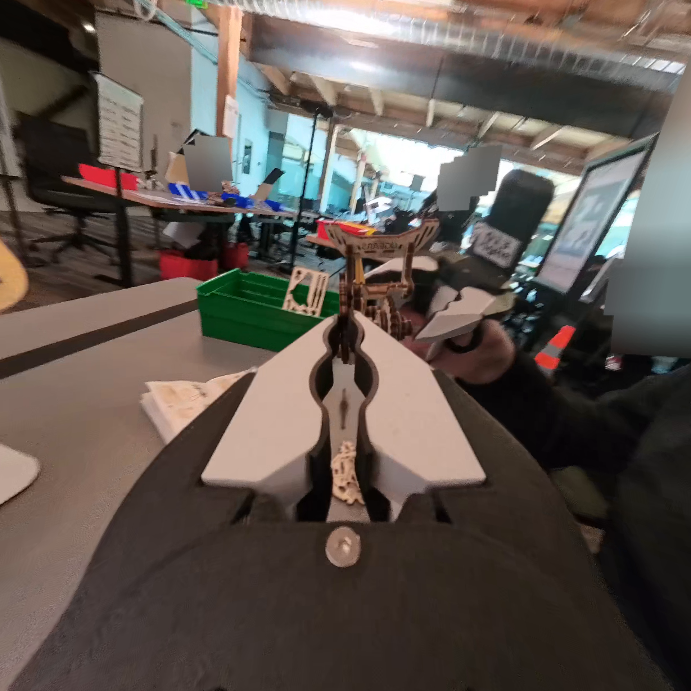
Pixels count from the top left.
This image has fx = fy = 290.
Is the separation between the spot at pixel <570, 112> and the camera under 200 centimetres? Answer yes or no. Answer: no
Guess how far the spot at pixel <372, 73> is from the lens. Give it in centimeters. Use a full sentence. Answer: Looking through the camera, the spot at pixel <372, 73> is about 348.0 centimetres away.
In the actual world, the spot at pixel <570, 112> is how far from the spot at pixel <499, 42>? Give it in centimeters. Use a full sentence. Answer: The spot at pixel <570, 112> and the spot at pixel <499, 42> are 116.0 centimetres apart.
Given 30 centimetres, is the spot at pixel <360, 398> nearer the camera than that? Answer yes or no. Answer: no
